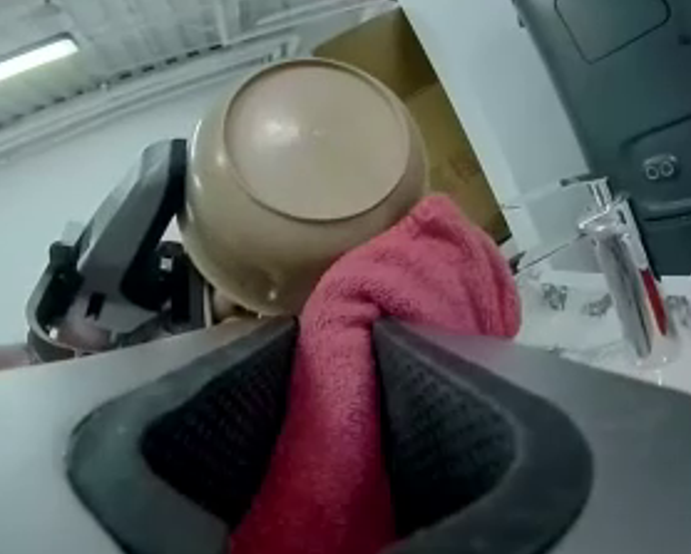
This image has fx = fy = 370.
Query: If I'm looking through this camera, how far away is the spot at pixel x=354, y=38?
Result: Somewhere near 74.2 cm.
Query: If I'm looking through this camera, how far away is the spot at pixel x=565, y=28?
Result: Somewhere near 44.9 cm.
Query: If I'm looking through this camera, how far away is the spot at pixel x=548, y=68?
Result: Somewhere near 54.9 cm.
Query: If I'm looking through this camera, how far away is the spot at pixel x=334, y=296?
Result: Somewhere near 11.6 cm.
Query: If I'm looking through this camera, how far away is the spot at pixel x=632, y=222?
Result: Somewhere near 25.7 cm.
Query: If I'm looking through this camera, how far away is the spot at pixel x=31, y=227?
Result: Somewhere near 303.8 cm.
